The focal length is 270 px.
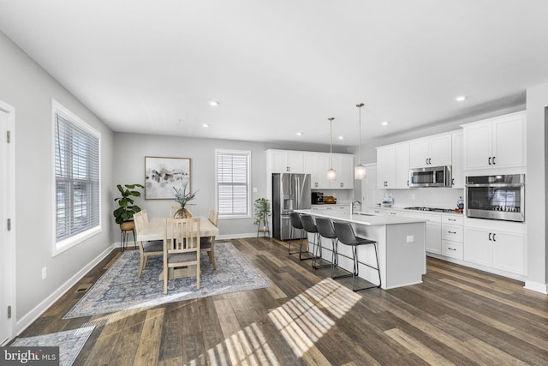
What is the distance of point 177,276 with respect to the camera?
393cm

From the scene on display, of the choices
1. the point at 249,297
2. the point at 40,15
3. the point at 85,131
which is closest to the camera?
the point at 40,15

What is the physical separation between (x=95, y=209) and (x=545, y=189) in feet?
21.9

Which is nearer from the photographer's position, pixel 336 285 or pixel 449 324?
pixel 449 324

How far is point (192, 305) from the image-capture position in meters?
3.01

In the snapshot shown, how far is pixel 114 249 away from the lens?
226 inches

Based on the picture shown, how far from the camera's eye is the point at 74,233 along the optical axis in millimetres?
3873

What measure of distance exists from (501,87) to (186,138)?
5.90 m

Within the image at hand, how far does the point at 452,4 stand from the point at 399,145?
4.31 meters

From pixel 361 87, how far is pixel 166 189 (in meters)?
4.86

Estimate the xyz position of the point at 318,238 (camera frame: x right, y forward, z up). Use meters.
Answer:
(0.81, 4.93, -1.02)

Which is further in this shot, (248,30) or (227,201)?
(227,201)

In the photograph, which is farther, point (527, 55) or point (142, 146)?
point (142, 146)

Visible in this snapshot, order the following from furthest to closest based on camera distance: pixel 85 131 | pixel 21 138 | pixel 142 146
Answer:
pixel 142 146 > pixel 85 131 > pixel 21 138

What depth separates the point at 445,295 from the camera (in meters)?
3.26

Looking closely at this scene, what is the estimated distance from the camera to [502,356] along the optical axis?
2.08 m

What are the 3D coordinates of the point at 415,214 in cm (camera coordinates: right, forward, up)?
(279, 529, -62)

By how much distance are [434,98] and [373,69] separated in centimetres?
148

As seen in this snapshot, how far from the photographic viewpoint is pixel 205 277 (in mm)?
3924

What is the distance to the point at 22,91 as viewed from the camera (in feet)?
8.29

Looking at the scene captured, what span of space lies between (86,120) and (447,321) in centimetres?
542

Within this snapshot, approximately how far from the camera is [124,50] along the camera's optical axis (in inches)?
98.2

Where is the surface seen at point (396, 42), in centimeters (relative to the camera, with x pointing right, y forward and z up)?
(108, 237, 124)
